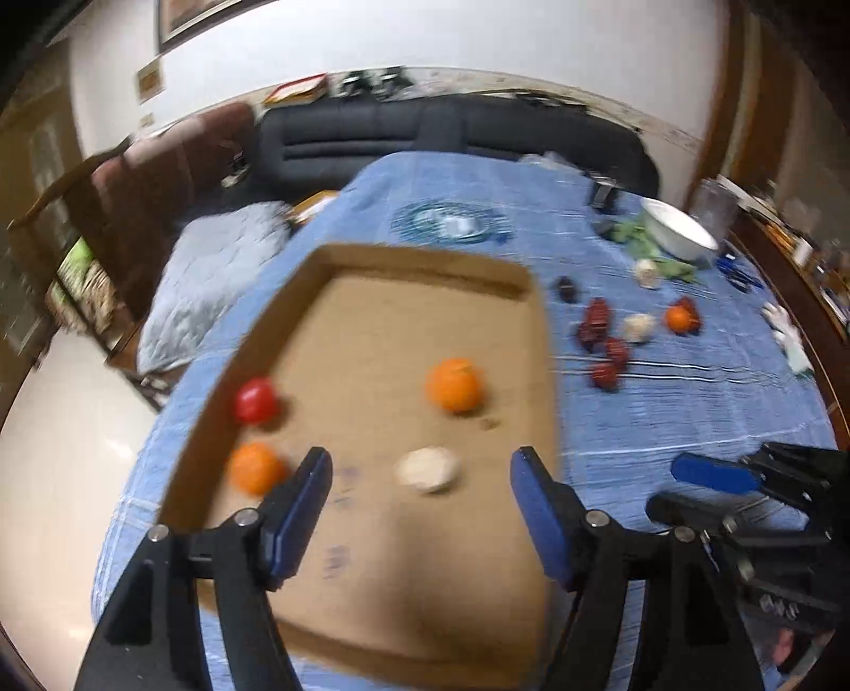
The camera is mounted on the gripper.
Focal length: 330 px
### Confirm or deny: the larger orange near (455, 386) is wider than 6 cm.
No.

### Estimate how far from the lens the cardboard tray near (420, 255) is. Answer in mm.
That's 278 mm.

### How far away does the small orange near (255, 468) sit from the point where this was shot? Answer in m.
Maybe 0.158 m.

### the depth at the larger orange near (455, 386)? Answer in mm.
About 196 mm from the camera.

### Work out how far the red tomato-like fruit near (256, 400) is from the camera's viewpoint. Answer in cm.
Maybe 18.7 cm.

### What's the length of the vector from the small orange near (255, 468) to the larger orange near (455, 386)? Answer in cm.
About 12.6 cm apart.

